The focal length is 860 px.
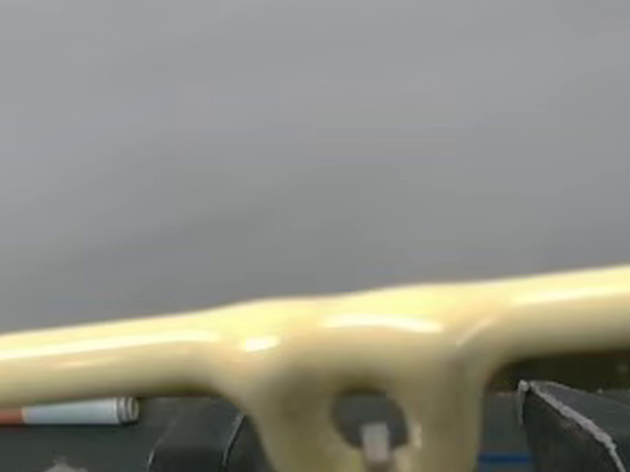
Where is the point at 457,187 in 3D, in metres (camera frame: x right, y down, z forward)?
(0.141, -0.045, 0.852)

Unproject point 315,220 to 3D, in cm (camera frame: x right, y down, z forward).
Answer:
(0.1, -1.3, 88.3)

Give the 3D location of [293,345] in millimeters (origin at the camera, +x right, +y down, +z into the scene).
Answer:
(-2, 9, 69)

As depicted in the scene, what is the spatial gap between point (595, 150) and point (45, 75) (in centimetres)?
51.3

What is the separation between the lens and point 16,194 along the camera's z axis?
0.87 m

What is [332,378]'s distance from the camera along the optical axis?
0.07 meters

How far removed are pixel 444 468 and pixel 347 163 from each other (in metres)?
0.76

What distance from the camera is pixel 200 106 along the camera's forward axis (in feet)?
2.62

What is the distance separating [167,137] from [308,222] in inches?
6.60

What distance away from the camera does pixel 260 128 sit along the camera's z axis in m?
0.81

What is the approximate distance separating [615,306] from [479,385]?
0.01 meters

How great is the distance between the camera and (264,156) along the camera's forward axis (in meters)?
0.83

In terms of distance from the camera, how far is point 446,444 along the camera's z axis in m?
0.07

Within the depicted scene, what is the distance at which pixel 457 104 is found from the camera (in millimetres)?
789

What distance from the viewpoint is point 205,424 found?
76mm

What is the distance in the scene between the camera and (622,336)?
6.6cm
